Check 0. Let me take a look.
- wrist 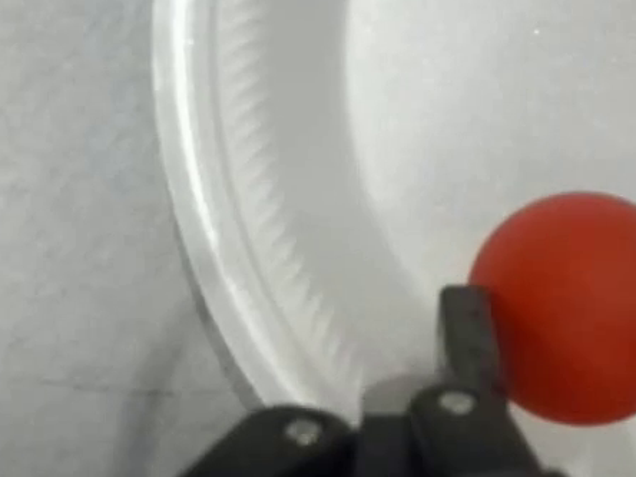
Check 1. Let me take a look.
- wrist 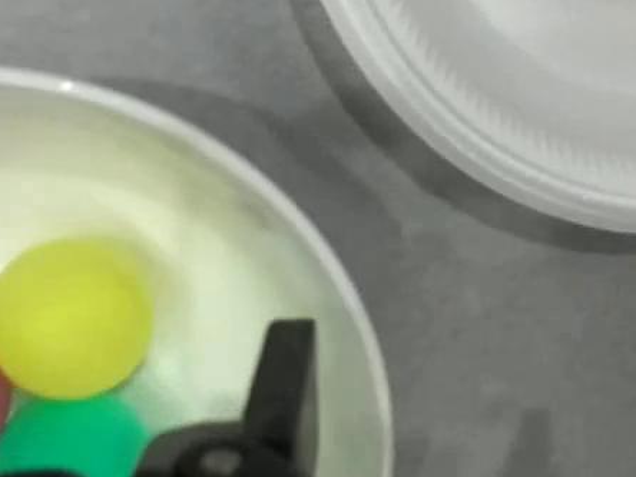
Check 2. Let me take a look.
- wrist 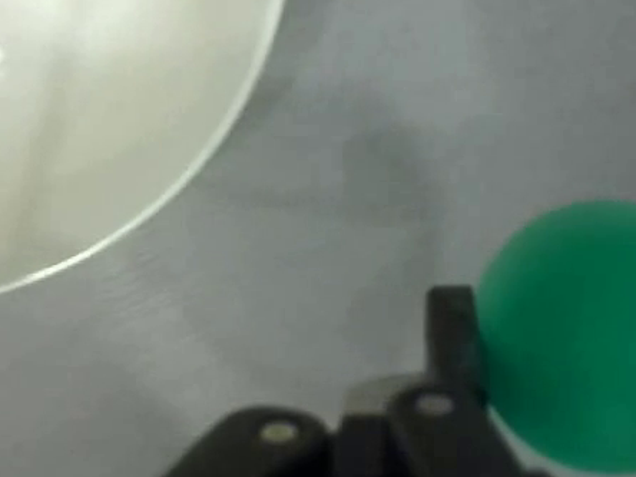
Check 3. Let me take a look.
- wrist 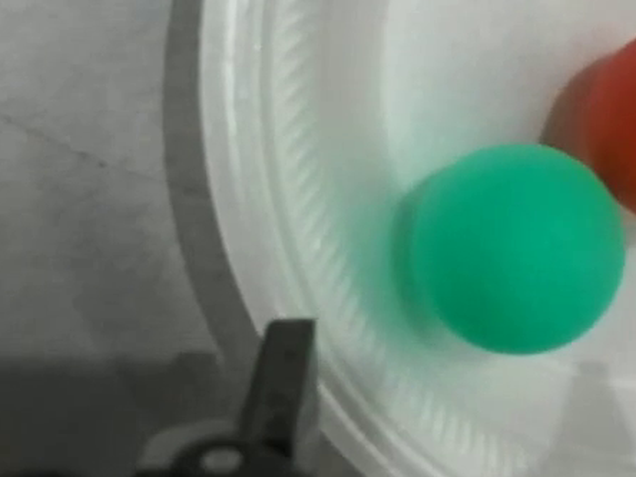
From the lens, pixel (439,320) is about 21.9 centimeters away.
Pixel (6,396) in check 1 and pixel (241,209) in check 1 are 7.9 centimeters apart.
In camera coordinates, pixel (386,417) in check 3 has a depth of 20.7 centimeters.
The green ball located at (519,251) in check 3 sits 19.1 centimeters from the camera.
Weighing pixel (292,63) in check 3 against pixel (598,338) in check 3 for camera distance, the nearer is pixel (292,63) in check 3.
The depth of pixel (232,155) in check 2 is 32.5 centimeters.
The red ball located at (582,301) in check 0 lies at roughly 15.7 centimeters from the camera.
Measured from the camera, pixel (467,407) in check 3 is 21.9 centimeters away.
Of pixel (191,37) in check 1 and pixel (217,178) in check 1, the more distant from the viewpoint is pixel (191,37) in check 1.
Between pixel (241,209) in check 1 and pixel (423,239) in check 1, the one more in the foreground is pixel (241,209) in check 1.
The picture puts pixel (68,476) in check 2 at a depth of 39.4 centimeters.
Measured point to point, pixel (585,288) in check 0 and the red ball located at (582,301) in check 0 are 0.2 centimeters apart.
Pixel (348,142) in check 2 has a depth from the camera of 32.7 centimeters.
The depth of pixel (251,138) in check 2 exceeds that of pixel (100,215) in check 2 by 7.8 centimeters.
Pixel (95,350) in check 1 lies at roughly 25.5 centimeters from the camera.
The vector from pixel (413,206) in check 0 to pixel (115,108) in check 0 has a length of 6.4 centimeters.
